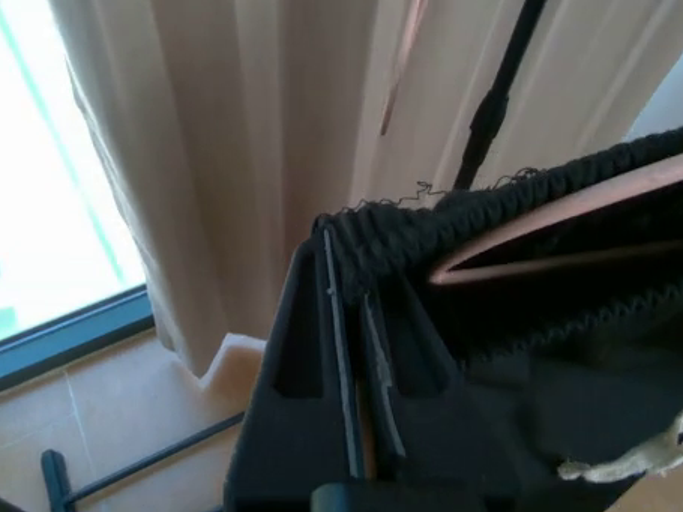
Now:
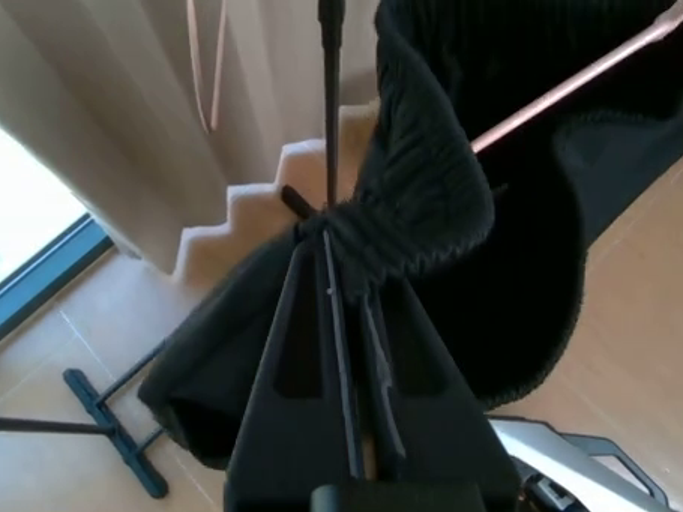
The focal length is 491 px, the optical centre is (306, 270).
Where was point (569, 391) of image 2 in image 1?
out of view
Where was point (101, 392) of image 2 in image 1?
[75, 490]
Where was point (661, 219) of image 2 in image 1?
out of view
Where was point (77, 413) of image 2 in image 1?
[39, 507]
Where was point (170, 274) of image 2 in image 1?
[199, 376]
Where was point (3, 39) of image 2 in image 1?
[151, 78]
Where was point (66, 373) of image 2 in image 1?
[46, 454]
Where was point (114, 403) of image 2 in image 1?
[86, 506]
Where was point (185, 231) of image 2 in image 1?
[228, 337]
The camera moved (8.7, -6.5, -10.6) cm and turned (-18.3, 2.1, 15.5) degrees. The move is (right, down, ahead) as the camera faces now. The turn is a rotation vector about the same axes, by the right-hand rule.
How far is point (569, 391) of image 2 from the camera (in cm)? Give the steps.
In image 1: out of view, so can't triangulate
Depth by eye: about 115.6 cm
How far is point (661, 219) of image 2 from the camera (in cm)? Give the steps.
In image 1: out of view, so can't triangulate
Depth by eye: about 127.0 cm
